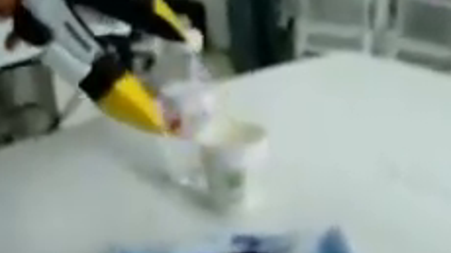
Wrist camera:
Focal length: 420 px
> What's the actual width across the cup located at [226, 177], in millimeters? No need to be exact. Just the number.
61
> From where this photo was taken, how far away is the cup located at [226, 177], in millimeters? No need to be exact. Just the number.
414
> The cup located at [226, 177]: how long, in millimeters? No need to be exact. Just the number.
97
